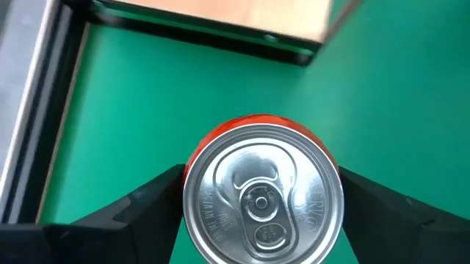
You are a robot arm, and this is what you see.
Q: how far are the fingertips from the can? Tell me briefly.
2.8 centimeters.
